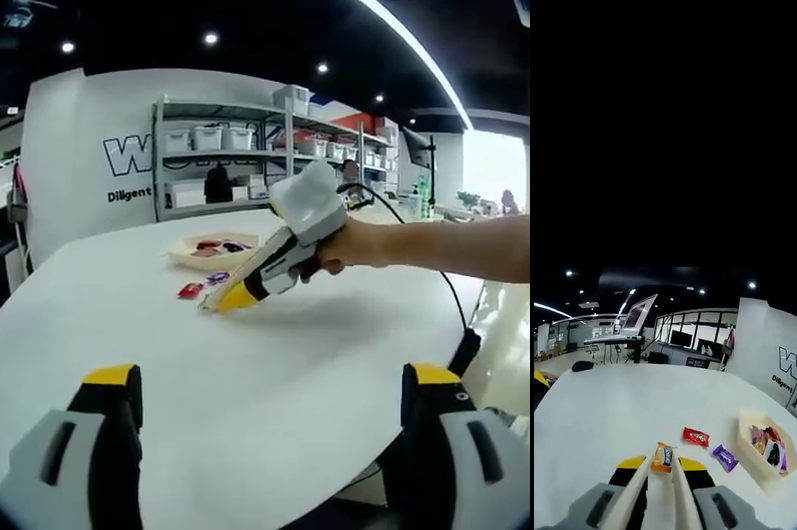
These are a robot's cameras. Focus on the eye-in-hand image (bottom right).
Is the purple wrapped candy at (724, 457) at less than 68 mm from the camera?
no
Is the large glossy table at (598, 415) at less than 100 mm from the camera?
no
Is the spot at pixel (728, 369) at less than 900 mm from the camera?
no
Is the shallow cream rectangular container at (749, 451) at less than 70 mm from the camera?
no
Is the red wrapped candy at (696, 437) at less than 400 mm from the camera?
yes
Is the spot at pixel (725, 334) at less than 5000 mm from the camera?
yes
